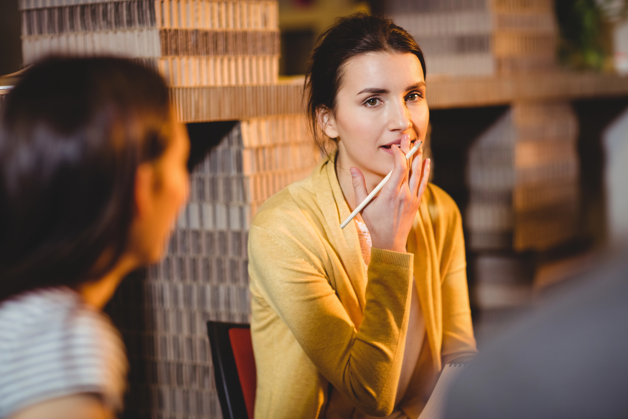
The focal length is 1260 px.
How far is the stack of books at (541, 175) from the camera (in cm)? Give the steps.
Opposite edges: (544, 100), (545, 250)
Actual size ≈ 36.2 cm
Apparent size = √((545 - 544)² + (250 - 100)²) = 150 px
Distance from the camera = focal length · actual size / apparent size = 1260 · 36.2 / 150 = 304.1 cm
